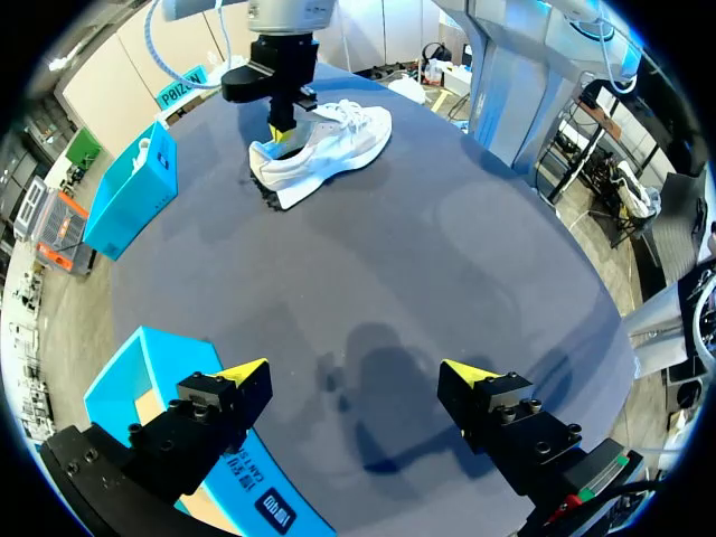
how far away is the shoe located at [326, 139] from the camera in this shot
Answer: 0.318 m
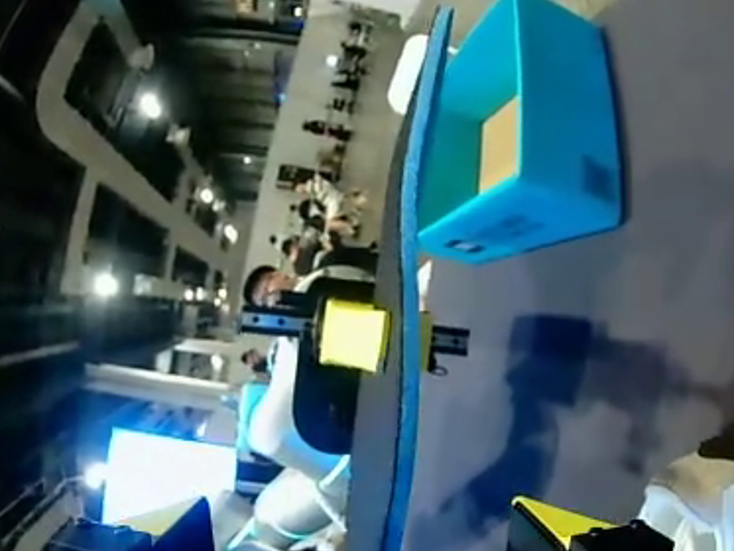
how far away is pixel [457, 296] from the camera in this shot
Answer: 0.778 m
